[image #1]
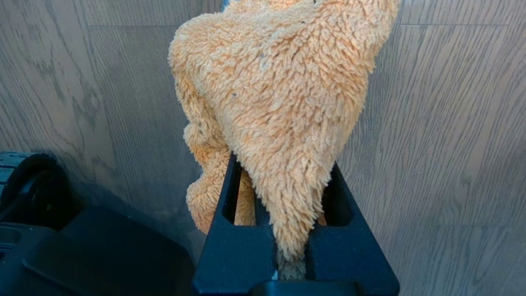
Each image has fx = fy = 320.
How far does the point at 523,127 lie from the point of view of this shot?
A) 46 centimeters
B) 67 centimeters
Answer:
A) 46 centimeters
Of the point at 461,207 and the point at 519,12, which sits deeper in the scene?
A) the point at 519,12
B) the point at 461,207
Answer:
B) the point at 461,207
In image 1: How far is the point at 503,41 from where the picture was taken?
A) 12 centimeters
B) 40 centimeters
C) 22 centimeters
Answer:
B) 40 centimeters
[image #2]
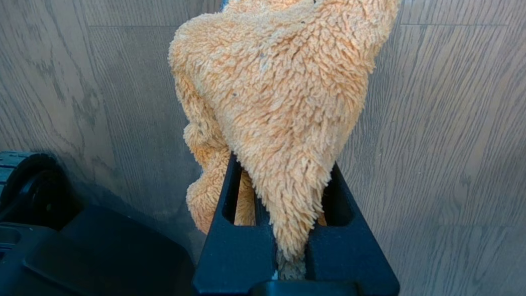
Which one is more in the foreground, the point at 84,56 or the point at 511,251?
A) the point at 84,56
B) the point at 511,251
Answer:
A) the point at 84,56
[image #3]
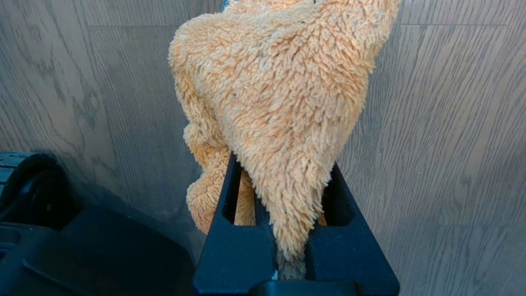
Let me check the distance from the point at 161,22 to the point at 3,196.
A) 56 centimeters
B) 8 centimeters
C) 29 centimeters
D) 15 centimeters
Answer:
C) 29 centimeters
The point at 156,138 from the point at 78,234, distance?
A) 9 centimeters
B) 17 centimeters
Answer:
B) 17 centimeters
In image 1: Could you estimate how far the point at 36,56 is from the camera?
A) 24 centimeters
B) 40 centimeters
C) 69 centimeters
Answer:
B) 40 centimeters
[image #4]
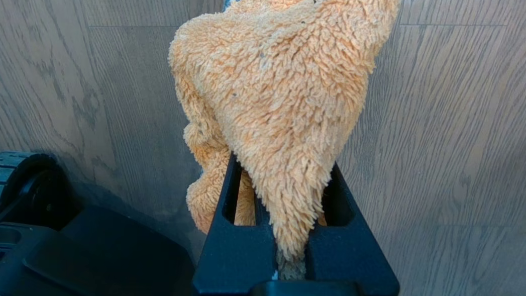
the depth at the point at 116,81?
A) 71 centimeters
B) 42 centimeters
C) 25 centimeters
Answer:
B) 42 centimeters
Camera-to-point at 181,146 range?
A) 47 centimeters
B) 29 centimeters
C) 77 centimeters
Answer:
A) 47 centimeters
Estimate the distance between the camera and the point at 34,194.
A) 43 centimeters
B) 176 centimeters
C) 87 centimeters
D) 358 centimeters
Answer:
A) 43 centimeters
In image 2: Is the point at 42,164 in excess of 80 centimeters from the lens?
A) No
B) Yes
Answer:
A) No
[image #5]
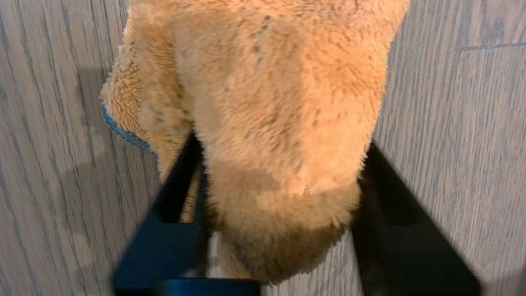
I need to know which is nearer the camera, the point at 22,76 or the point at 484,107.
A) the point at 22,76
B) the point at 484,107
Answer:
A) the point at 22,76
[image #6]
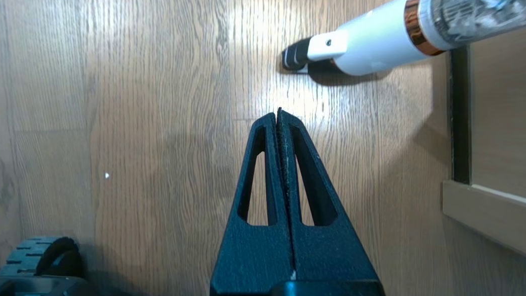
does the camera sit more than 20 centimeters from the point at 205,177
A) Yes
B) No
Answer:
A) Yes
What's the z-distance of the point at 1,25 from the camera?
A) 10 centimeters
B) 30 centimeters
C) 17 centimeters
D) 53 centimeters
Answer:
D) 53 centimeters
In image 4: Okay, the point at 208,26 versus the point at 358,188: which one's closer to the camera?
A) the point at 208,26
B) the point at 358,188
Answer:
A) the point at 208,26
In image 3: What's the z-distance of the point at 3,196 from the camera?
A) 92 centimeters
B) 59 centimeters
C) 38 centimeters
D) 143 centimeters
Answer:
C) 38 centimeters
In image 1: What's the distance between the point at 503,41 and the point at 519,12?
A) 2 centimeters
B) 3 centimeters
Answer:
B) 3 centimeters
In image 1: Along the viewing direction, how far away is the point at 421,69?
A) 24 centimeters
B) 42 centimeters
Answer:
B) 42 centimeters
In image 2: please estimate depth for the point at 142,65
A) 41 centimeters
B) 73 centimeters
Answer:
A) 41 centimeters
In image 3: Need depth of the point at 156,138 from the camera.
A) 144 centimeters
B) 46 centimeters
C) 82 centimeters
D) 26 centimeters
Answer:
B) 46 centimeters
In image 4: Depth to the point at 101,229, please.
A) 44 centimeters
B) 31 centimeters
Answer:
A) 44 centimeters
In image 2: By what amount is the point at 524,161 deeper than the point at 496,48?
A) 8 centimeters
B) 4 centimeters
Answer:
A) 8 centimeters
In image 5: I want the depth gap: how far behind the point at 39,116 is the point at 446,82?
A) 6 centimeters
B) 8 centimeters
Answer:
A) 6 centimeters
